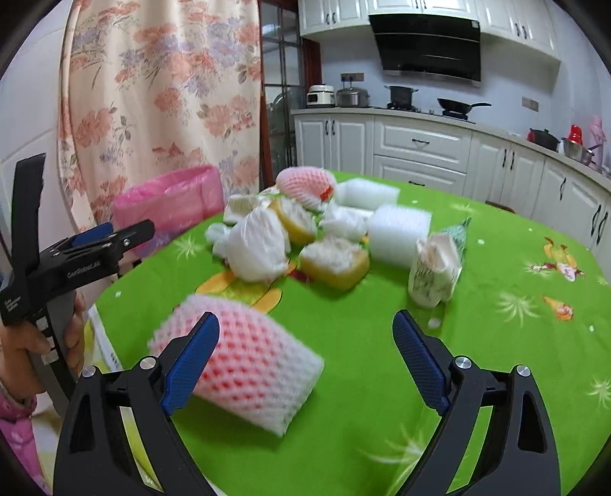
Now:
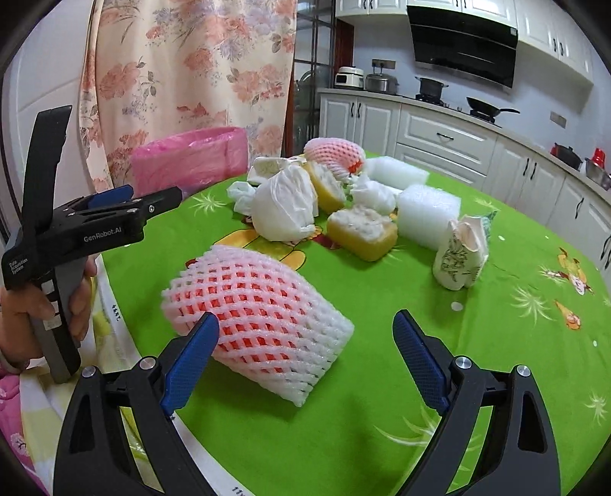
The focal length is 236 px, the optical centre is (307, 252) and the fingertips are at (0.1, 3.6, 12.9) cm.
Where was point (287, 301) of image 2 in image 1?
[257, 345]
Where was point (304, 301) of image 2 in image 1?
[274, 343]
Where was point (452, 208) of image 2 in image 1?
[421, 226]
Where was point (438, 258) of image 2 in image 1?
[411, 278]
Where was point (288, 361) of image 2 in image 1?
[265, 398]
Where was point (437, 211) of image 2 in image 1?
[405, 232]
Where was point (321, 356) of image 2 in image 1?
[294, 392]
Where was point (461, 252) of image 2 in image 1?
[429, 272]
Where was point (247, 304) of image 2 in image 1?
[221, 350]
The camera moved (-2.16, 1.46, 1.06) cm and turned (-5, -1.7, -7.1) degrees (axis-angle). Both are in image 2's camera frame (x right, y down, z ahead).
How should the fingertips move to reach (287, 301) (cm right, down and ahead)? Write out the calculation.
Match in image 1: (257, 345)
Lens distortion: too large to triangulate
Estimated depth ≈ 13.2 cm
Right of the camera = (x - centre x) · depth / focal length = (287 - 307) · 13.2 / 236 = -1.1 cm
Down from the camera = (y - centre y) · depth / focal length = (301 - 252) · 13.2 / 236 = 2.7 cm
From the fingertips = (right, down, depth) - fingertips = (-1.1, 2.7, 13.2) - (0.1, 3.6, 12.9) = (-1.2, -0.9, 0.3) cm
Between the fingers? yes
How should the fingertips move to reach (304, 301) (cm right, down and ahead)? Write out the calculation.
Match in image 1: (274, 343)
Lens distortion: too large to triangulate
Estimated depth ≈ 13.6 cm
Right of the camera = (x - centre x) · depth / focal length = (304 - 307) · 13.6 / 236 = -0.2 cm
Down from the camera = (y - centre y) · depth / focal length = (301 - 252) · 13.6 / 236 = 2.8 cm
From the fingertips = (right, down, depth) - fingertips = (-0.2, 2.8, 13.6) - (0.1, 3.6, 12.9) = (-0.3, -0.8, 0.7) cm
Between the fingers? maybe
